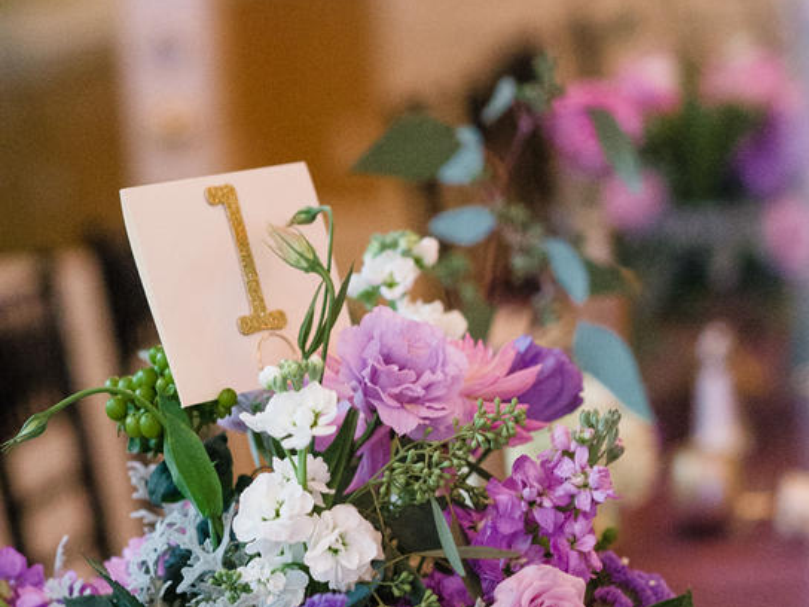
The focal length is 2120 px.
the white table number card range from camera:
101.5 centimeters
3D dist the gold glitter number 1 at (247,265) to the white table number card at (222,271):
1.5 centimeters
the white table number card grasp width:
10.7 centimeters
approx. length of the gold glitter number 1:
7.4 centimeters
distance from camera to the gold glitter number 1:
102.4 centimeters
